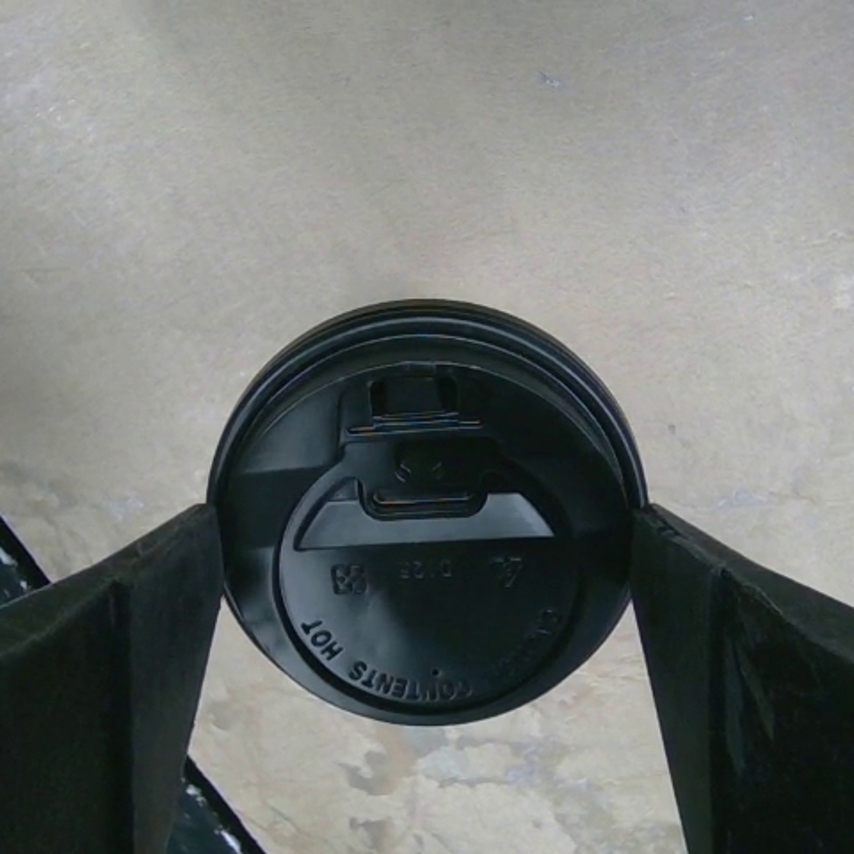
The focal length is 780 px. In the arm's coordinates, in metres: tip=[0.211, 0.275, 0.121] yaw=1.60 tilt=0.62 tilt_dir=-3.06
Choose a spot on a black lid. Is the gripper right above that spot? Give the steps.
Black lid: at (427, 479)
Spot straight below the gripper: (426, 518)
Gap right in the image ≈ 0.001 m
Gap up in the image ≈ 0.010 m
Image right, in the arm's axes = (cos(yaw), sin(yaw)) = (cos(1.60), sin(1.60)) = (-0.029, 1.000)
Image up, in the arm's axes = (-sin(yaw), cos(yaw)) = (-1.000, -0.029)
Move = gap right × image right + gap up × image up = 0.001 × (-0.029, 1.000) + 0.010 × (-1.000, -0.029) = (-0.010, 0.001) m
Target = tip + move = (0.211, 0.275) + (-0.010, 0.001) = (0.201, 0.276) m
Length of the move = √((-0.010)² + 0.001²) = 0.010 m
Lined up (within 0.02 m)? 0.010 < 0.02, so yes
